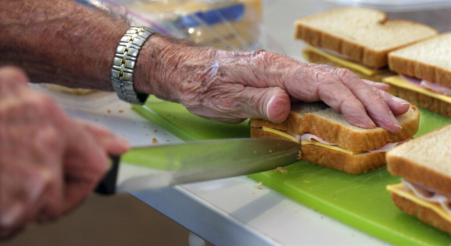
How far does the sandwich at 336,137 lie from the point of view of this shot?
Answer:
Maybe 51.7 cm.
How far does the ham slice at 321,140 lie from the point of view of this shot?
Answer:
Maybe 52.7 cm.
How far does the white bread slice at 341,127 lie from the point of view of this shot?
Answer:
Maybe 50.9 cm.
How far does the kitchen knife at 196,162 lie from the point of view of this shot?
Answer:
Maybe 46.4 cm.
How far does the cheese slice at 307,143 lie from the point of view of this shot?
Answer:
Maybe 53.3 cm.
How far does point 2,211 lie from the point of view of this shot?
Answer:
Maybe 35.2 cm.
